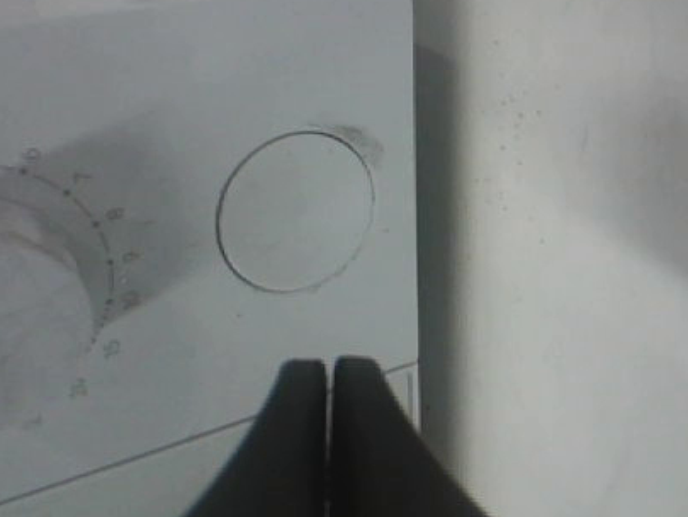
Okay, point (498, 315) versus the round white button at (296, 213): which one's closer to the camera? the round white button at (296, 213)
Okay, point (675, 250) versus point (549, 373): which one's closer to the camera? point (675, 250)
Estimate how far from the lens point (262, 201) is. approx. 17.0 centimetres
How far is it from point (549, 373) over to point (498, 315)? approx. 2.0 centimetres
